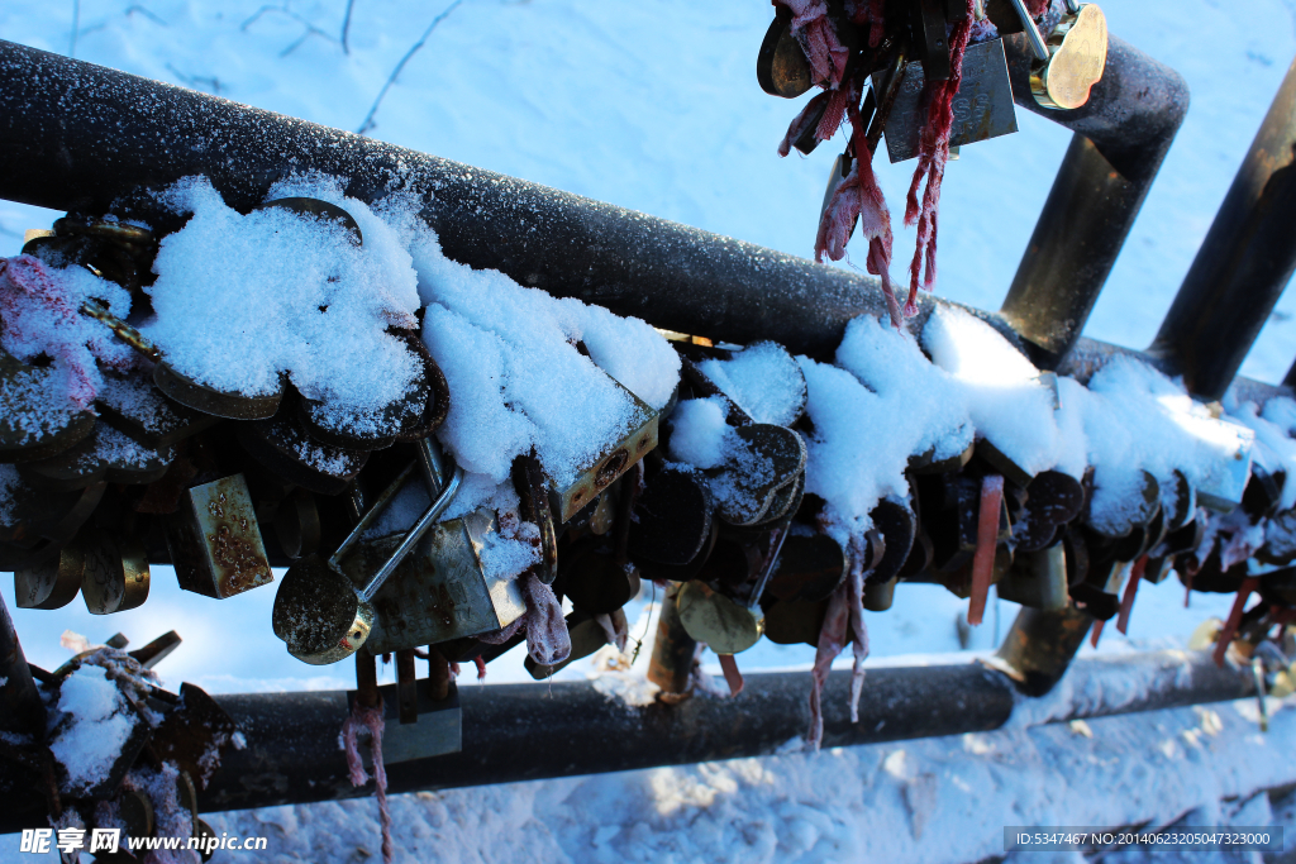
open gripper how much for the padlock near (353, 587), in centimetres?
4.6 centimetres
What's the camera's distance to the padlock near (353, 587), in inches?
12.7 inches
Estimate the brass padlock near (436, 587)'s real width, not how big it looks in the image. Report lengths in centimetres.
5.3 centimetres
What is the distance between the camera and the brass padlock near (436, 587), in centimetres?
33.9 centimetres
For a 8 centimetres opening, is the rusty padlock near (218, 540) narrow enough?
yes
